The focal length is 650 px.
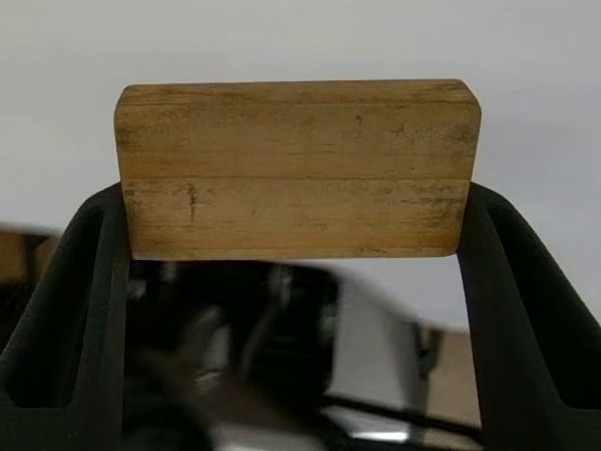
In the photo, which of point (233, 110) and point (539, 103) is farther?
point (539, 103)

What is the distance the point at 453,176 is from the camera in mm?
129

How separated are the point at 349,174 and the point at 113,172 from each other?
0.622ft

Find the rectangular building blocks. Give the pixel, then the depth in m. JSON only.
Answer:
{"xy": [296, 168], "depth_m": 0.125}

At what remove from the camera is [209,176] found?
0.410ft

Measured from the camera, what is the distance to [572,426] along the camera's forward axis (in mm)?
89

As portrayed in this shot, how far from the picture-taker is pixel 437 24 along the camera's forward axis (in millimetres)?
263

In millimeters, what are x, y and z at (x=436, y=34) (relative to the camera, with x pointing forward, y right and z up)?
(264, 53, 75)

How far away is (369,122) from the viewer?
12.2 centimetres

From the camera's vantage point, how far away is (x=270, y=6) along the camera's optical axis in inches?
10.39

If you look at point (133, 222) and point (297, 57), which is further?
point (297, 57)

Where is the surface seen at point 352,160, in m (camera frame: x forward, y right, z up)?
(0.126, 0.009, 0.012)

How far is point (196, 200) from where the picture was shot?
127 mm

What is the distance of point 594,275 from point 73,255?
0.25 m

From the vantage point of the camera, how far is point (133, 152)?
12.1 cm

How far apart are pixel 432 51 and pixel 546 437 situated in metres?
0.20

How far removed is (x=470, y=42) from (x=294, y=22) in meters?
0.07
